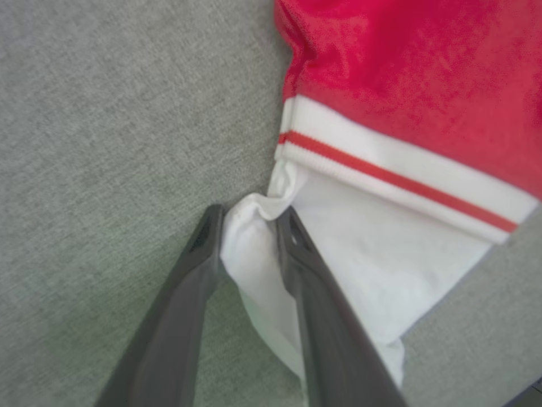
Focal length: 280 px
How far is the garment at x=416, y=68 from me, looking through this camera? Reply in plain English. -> Maybe 10 cm.
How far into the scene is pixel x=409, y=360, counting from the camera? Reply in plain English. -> Roughly 13 cm.
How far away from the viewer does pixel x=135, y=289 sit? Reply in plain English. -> Depth: 9 cm.
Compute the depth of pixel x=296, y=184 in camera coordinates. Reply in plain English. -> 10 cm, roughly.
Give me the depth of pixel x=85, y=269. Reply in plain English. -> Maybe 9 cm.
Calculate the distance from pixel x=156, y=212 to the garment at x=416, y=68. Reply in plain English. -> About 10 cm apart.
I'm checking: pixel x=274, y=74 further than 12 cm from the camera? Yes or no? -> no
